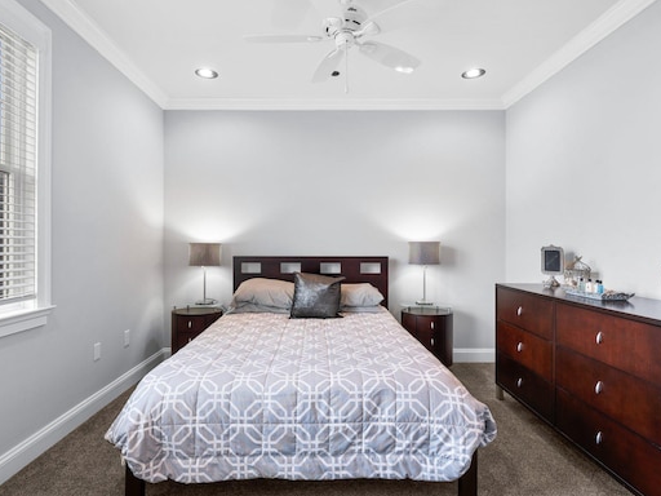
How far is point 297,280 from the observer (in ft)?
11.0

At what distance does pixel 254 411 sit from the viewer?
1.67 meters

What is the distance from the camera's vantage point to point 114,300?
114 inches

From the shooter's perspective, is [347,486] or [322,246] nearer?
[347,486]

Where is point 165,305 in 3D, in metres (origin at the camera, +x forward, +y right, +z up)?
(3.86, -1.72, -0.60)

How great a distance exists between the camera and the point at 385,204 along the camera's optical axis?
3.97 meters

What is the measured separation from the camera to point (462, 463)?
167cm

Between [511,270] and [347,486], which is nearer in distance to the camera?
[347,486]

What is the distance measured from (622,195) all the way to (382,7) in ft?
6.40

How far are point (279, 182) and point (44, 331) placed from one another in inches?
94.8

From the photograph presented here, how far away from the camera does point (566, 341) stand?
2267 millimetres

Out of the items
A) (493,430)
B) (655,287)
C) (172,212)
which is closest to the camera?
(493,430)

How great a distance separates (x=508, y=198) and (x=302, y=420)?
10.7 feet

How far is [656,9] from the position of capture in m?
2.24

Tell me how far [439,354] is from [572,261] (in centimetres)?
135

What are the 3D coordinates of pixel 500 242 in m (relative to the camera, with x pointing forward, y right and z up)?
(4.00, 1.76, 0.06)

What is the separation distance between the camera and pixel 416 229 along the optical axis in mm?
3979

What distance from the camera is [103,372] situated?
2.77 meters

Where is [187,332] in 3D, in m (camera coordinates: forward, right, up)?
(3.37, -1.30, -0.76)

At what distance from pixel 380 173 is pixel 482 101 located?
49.6 inches

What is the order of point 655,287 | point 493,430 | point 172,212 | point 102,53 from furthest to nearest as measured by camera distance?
point 172,212, point 102,53, point 655,287, point 493,430

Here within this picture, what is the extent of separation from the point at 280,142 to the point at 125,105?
1461 millimetres

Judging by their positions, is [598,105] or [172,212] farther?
[172,212]
